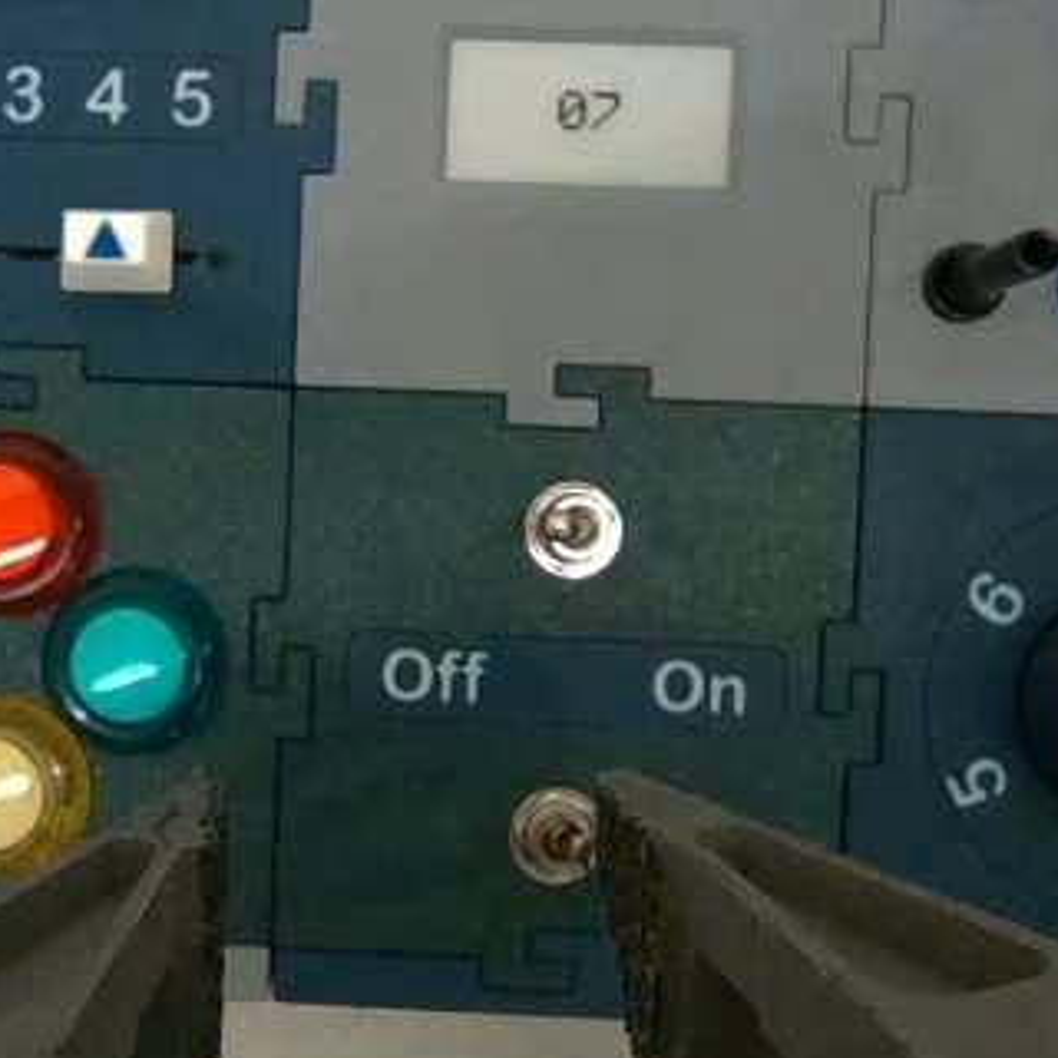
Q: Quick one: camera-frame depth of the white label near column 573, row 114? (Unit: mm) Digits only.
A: 235
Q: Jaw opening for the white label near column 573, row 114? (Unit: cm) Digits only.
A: 2.3
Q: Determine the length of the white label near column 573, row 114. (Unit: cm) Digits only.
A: 4.7
